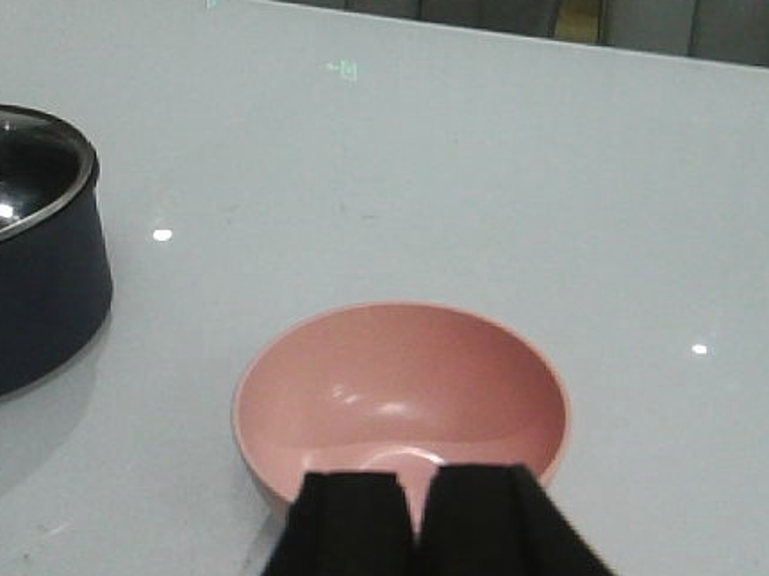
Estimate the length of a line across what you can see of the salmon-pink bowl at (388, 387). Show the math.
Physical size ≈ 13.3 cm
Edge pixels: (234, 405), (567, 421)
Apparent size = sqrt((567 - 234)^2 + (421 - 405)^2) = 333 px
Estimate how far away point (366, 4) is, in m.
1.149
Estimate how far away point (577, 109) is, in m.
0.722
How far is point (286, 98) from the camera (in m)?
0.741
